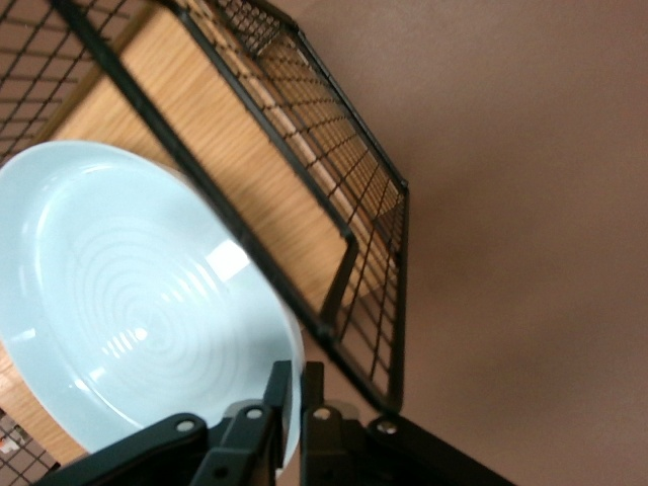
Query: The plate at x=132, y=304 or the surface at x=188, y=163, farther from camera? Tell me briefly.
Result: The plate at x=132, y=304 is further.
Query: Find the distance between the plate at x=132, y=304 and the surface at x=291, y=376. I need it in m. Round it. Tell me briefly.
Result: About 0.09 m apart.
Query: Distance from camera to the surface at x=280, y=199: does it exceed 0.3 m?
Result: No.
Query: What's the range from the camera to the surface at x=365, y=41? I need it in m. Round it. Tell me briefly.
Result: Maybe 0.29 m.
